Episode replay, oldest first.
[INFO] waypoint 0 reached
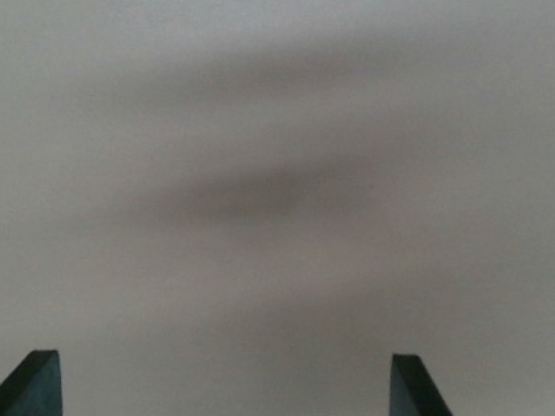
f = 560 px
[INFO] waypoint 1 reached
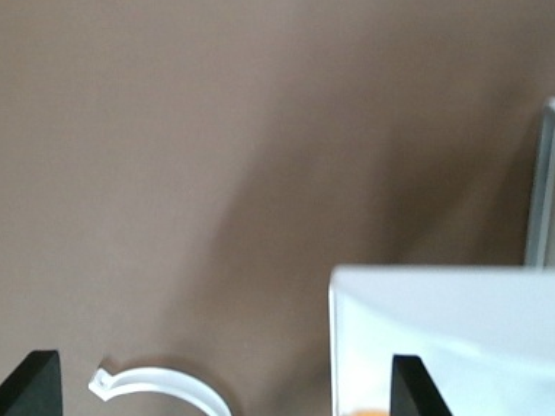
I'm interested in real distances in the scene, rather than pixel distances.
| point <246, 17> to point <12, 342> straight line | 43.9 cm |
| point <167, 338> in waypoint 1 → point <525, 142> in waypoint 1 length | 38.7 cm |
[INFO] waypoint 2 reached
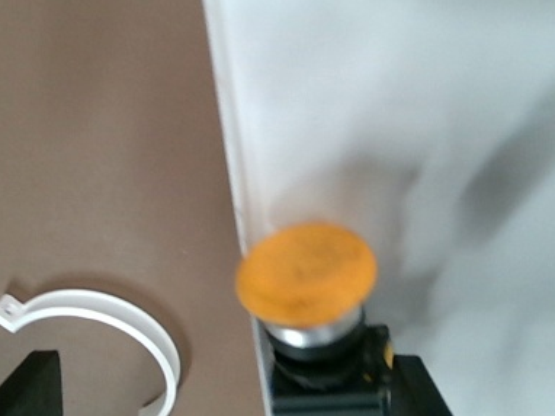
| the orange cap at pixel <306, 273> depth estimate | 15.5 cm |
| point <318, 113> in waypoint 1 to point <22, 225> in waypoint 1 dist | 30.5 cm |
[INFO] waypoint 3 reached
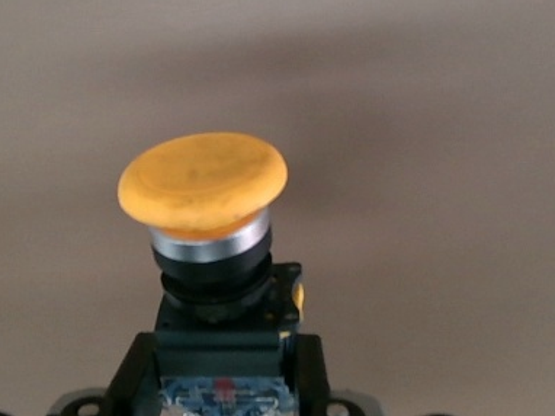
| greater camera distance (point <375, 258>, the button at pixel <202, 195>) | point <375, 258> |
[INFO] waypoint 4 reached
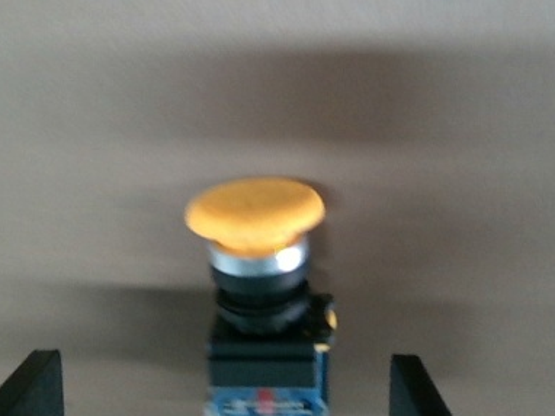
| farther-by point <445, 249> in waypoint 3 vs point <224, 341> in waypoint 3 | 28.2 cm |
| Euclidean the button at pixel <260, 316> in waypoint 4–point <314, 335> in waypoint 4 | 1.7 cm |
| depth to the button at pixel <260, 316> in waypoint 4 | 16.6 cm |
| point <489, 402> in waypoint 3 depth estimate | 47.5 cm |
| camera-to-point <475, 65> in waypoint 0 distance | 36.9 cm |
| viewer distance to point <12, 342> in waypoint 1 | 61.4 cm |
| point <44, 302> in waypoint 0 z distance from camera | 42.9 cm |
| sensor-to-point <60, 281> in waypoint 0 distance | 42.3 cm |
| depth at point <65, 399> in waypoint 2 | 55.2 cm |
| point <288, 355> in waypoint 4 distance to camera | 16.6 cm |
